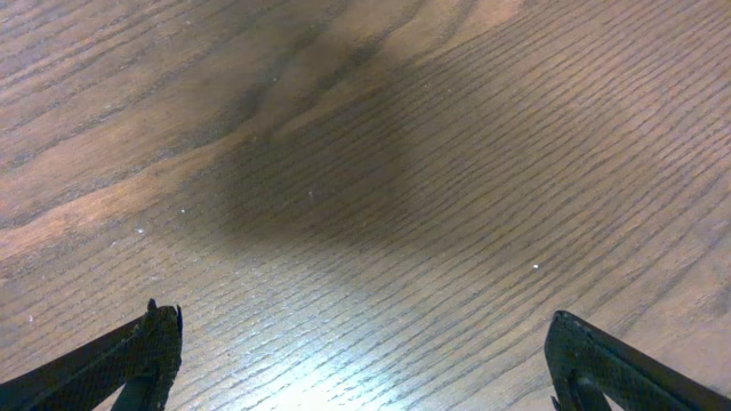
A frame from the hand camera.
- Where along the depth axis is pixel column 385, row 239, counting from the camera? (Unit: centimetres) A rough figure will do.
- 18 centimetres.
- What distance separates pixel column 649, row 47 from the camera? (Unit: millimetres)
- 190 millimetres.
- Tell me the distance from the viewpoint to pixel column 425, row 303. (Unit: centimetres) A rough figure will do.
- 17 centimetres.
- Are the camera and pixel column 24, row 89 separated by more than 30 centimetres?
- No.
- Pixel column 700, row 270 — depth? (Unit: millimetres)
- 181 millimetres.
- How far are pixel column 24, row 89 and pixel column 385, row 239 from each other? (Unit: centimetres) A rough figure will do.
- 19 centimetres.
